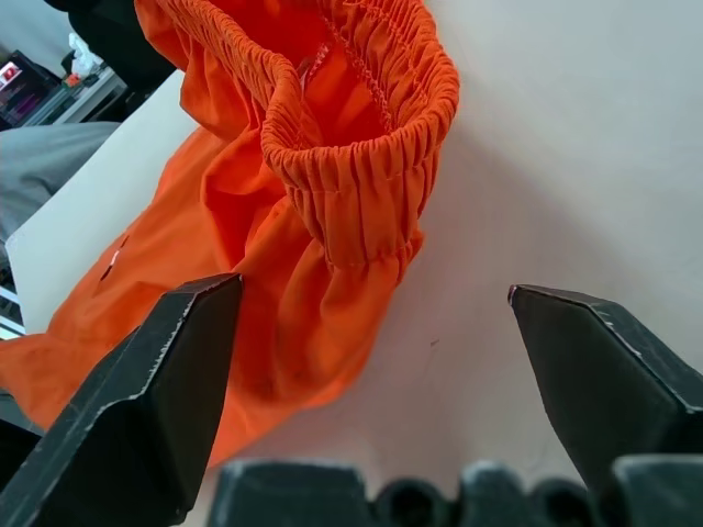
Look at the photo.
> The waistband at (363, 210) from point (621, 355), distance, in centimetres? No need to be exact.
5 centimetres.
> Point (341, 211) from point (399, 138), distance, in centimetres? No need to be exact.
2 centimetres.
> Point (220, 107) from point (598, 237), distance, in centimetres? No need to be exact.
16 centimetres.
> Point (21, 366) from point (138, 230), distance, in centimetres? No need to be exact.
11 centimetres.
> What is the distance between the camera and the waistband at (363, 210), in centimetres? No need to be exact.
9 centimetres.
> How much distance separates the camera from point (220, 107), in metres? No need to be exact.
0.19 metres.
